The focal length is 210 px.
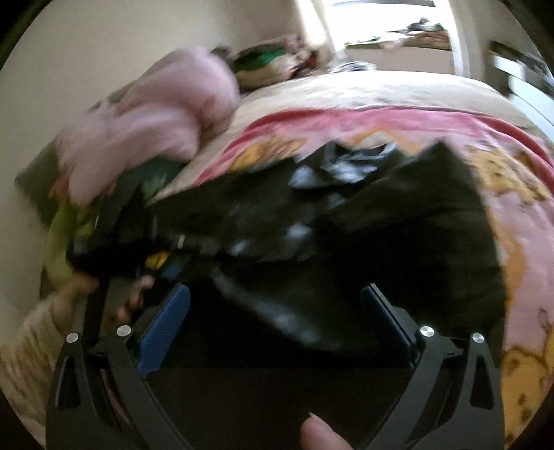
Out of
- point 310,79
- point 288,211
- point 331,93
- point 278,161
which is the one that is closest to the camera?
point 288,211

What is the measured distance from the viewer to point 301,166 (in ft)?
1.201

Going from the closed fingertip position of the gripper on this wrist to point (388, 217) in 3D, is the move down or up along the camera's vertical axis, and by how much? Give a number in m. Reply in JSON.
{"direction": "up", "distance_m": 0.046}

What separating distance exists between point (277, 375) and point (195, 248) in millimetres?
148

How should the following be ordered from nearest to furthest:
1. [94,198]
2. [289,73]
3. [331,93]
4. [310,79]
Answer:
[94,198], [331,93], [310,79], [289,73]

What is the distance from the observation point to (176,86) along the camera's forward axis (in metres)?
0.592

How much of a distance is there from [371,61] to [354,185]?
8.440 ft

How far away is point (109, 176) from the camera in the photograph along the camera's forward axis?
541 millimetres

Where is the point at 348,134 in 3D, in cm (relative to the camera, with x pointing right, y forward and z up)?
(17.4, 45.6, 22.2)

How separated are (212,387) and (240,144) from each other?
2.099ft

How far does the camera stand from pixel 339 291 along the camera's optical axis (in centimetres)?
19.4

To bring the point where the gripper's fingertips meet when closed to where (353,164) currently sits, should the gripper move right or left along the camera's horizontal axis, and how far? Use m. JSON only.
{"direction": "right", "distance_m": 0.136}

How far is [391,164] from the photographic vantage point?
28.0 cm

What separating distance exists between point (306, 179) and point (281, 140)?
25.5 cm

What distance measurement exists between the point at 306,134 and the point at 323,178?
26.5cm

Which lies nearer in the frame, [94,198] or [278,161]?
[278,161]

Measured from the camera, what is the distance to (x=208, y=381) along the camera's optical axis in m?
0.166

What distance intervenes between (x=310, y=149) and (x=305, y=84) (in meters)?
1.074

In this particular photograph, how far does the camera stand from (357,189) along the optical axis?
0.941 feet

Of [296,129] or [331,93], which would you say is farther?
[331,93]

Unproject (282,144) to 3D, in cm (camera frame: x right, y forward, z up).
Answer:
(1.7, 51.7, 21.2)

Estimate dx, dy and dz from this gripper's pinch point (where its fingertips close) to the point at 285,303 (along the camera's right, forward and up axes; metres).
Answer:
(0.009, 0.077, -0.041)

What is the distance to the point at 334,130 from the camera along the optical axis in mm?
492

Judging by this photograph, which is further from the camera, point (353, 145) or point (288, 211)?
point (353, 145)

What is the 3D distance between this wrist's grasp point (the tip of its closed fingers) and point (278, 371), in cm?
9.7

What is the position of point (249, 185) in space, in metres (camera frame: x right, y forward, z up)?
(-0.048, 0.381, 0.077)

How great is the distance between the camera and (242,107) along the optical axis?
1.219 metres
